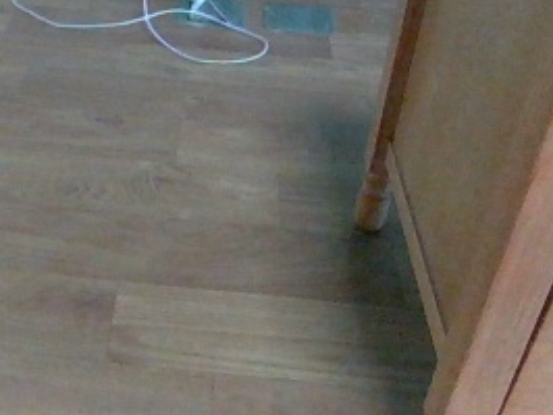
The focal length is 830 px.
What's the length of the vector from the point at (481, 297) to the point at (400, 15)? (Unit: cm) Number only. 37.2
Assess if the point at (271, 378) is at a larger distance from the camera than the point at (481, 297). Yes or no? yes
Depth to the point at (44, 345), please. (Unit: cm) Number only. 80.7
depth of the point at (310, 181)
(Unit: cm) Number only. 109.4
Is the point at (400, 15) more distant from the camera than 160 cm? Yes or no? no
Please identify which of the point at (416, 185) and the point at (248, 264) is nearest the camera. point at (416, 185)
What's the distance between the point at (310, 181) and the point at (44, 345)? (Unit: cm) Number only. 43.0
